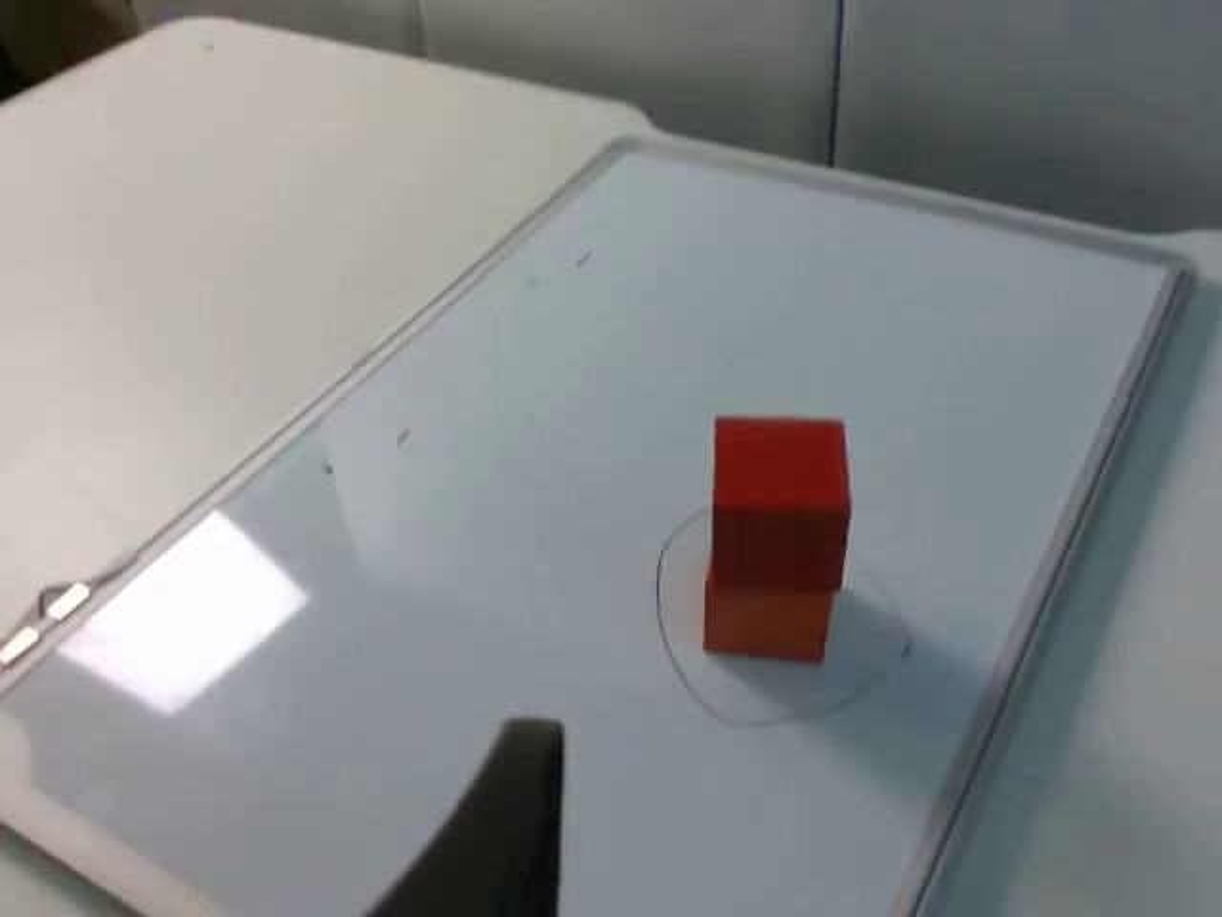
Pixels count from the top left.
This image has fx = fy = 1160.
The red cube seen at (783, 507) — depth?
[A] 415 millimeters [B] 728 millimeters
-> [A] 415 millimeters
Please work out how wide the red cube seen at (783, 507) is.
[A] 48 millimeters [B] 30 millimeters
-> [A] 48 millimeters
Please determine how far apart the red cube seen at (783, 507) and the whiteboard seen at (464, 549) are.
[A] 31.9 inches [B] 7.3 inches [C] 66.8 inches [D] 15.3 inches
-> [B] 7.3 inches
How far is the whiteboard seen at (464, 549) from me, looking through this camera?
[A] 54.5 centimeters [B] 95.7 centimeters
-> [A] 54.5 centimeters
